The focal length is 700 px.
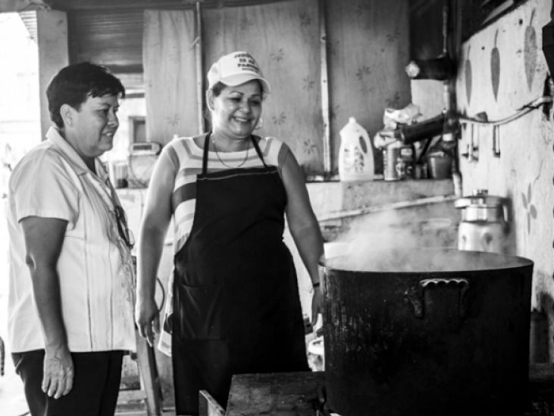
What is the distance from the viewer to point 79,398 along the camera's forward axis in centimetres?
257

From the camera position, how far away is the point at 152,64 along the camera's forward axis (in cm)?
636

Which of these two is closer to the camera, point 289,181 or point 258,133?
point 289,181

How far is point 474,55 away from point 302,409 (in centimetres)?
353

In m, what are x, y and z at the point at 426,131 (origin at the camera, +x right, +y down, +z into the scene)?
(1.21, -0.62, 5.70)

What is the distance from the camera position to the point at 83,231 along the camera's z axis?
2.61m

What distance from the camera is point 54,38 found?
21.3 ft

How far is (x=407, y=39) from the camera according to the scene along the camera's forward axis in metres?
6.18

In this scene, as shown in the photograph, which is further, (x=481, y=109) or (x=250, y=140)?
(x=481, y=109)

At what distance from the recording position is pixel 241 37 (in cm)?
630

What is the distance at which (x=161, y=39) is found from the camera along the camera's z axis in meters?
6.36

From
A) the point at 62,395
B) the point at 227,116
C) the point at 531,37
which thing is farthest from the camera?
the point at 531,37

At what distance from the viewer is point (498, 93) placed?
15.0ft

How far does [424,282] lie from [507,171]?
8.55 ft

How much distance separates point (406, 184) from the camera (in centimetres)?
565

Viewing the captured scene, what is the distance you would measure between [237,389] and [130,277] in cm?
61

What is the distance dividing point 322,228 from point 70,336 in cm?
344

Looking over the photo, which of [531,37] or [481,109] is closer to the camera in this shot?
[531,37]

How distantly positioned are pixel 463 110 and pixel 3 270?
31.3 feet

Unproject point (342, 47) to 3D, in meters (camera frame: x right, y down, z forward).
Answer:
(0.59, -1.43, 6.26)

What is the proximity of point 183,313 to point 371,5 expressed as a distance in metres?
3.94

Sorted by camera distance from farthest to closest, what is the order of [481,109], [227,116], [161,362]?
1. [161,362]
2. [481,109]
3. [227,116]

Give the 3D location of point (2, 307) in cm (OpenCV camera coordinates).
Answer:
(-456, 166, 1167)
